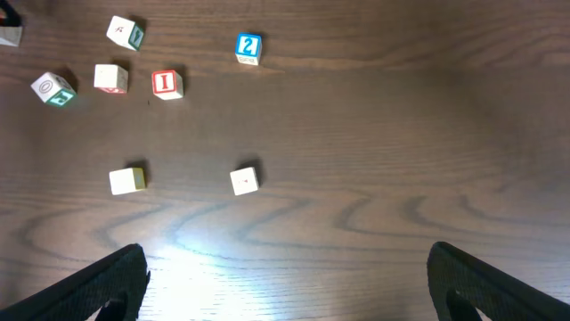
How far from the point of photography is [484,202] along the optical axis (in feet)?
1.310

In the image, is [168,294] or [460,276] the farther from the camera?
[168,294]

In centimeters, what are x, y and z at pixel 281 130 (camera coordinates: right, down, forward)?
(0.0, -4.0, 40.5)

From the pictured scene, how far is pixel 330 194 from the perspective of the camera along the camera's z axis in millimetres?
401

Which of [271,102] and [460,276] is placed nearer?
[460,276]

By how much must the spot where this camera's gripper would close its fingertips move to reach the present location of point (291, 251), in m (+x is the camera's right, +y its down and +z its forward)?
(0.013, 0.091, 0.303)

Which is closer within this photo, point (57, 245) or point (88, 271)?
point (88, 271)

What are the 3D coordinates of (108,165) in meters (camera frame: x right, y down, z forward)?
(-0.244, 0.009, 0.403)

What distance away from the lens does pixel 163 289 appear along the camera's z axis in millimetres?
396

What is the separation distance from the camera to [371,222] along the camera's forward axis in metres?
0.399

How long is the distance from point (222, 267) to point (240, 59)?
28.7 cm

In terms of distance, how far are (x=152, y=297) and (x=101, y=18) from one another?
403mm

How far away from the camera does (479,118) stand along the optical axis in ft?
1.328

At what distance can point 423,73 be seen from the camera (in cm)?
40.8

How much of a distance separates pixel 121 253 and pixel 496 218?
470 millimetres

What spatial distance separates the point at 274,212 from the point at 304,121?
0.435 feet

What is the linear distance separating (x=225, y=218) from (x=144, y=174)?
13.0 centimetres

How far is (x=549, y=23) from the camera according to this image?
411mm

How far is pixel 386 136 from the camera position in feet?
1.326

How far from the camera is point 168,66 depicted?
0.410 m

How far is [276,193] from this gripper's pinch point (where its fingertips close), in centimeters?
30.7

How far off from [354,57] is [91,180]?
1.345 ft

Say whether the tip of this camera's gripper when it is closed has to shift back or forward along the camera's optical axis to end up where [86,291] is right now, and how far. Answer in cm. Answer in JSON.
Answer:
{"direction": "back", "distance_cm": 2.5}

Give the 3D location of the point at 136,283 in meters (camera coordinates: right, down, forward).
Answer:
(-0.046, 0.039, 0.091)

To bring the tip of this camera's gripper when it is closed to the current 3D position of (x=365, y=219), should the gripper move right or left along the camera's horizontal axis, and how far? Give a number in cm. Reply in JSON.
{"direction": "right", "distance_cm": 11.5}
